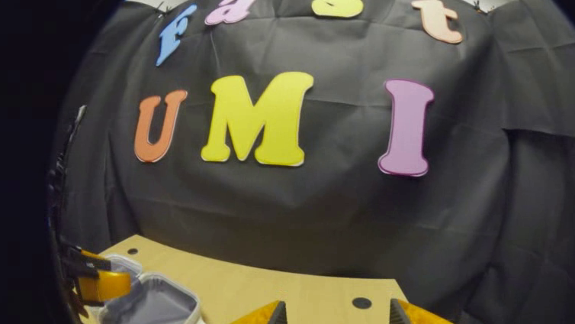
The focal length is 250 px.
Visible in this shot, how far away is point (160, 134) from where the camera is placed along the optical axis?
3.131 feet

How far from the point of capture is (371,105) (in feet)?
2.485

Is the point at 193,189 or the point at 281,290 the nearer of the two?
the point at 281,290

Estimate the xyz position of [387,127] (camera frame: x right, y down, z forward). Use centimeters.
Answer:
(30.2, -13.3, 74.1)

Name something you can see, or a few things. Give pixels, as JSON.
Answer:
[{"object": "open suitcase", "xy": [148, 315]}]

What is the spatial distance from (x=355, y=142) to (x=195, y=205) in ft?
1.985

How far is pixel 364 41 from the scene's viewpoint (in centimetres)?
78.9

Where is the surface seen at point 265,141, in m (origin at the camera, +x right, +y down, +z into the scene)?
(-0.070, -0.076, 0.810)

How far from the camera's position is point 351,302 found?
58.6cm

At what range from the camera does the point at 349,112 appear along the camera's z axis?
0.767m

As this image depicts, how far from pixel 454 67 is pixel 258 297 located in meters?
1.112

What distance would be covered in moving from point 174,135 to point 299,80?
1.703 ft

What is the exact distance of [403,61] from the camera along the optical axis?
30.11 inches

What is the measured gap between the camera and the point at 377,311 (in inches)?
21.03

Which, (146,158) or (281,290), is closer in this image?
(281,290)

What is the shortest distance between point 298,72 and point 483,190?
0.816 meters

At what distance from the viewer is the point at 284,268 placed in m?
0.795
